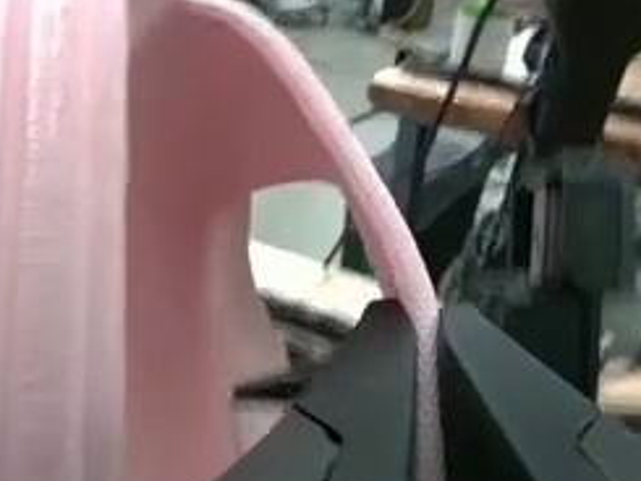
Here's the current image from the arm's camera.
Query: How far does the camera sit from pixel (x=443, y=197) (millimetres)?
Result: 2128 mm
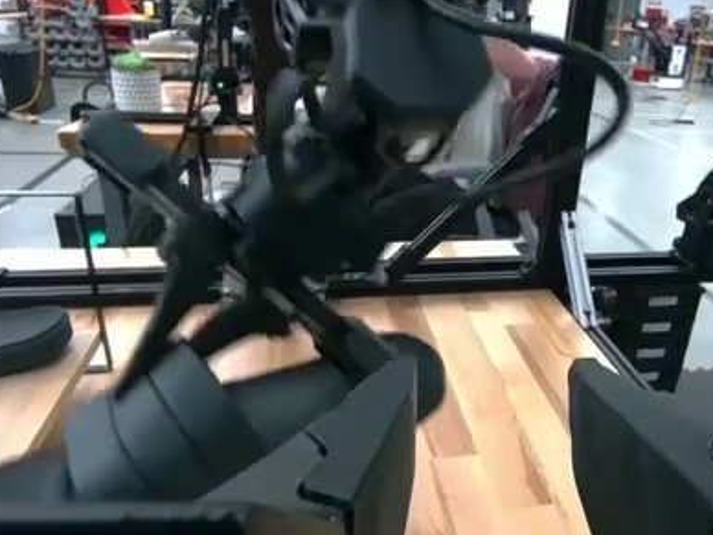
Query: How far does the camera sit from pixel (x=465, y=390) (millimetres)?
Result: 587 mm
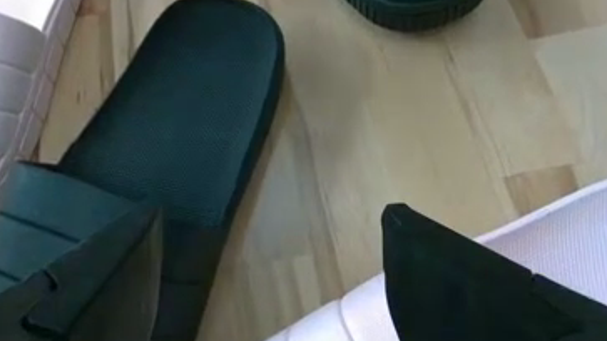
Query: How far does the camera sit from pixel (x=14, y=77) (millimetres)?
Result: 254 mm
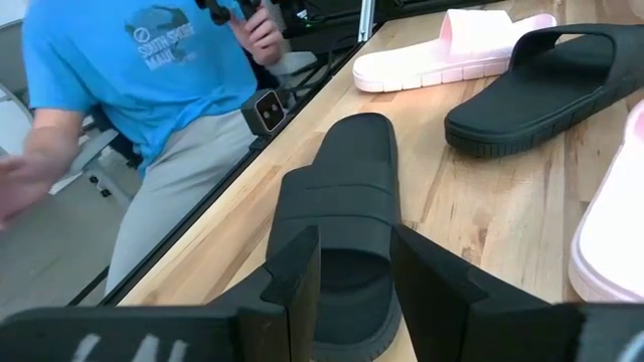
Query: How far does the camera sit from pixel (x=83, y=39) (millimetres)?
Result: 572 mm
